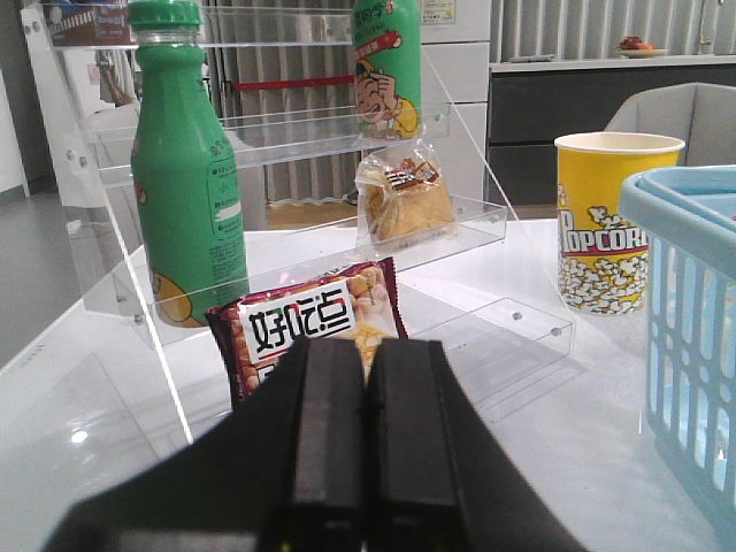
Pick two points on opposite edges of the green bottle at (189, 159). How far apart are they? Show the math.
Real span ≈ 6.3 cm
Edge pixels: (131, 166), (234, 154)
Apparent span = √((234 - 131)² + (166 - 154)²) = 104 px
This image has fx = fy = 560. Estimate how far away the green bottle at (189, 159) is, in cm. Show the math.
Distance = focal length · real span / apparent span = 560 · 6.3 / 104 = 33.9 cm
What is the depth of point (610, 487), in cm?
36.6
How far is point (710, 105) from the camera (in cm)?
150.6
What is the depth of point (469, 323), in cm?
59.1
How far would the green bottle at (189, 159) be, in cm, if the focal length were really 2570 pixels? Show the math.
Distance = focal length · real span / apparent span = 2570 · 6.3 / 104 = 155.7 cm
